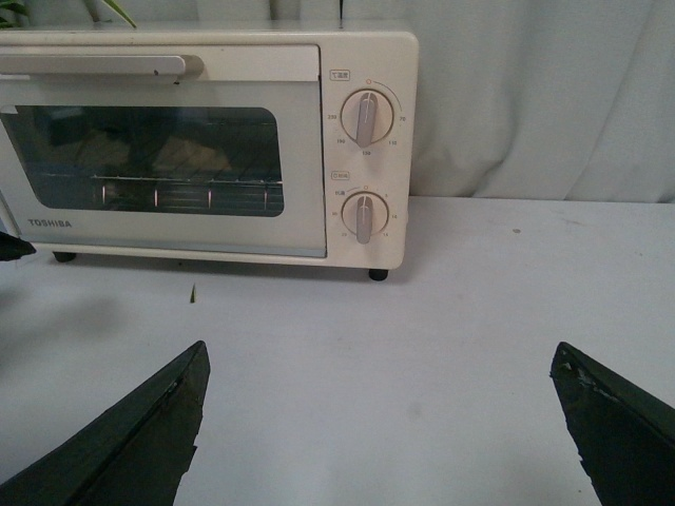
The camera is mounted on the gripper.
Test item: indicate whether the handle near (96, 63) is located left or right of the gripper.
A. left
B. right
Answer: A. left
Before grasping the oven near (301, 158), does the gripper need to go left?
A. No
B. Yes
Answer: B. Yes
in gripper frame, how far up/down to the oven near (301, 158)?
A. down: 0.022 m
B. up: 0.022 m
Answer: A. down: 0.022 m
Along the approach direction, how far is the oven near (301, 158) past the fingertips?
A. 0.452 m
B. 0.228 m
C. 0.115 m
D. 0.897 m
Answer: B. 0.228 m
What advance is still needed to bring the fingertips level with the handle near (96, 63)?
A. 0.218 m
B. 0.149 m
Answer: A. 0.218 m
